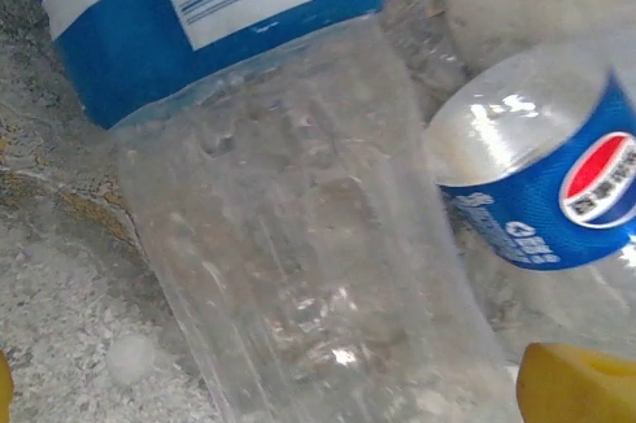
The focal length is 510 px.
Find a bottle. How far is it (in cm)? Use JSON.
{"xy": [240, 8], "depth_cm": 7.6}
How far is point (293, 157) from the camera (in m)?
0.143
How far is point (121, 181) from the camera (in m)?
0.127
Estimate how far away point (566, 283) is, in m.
0.162
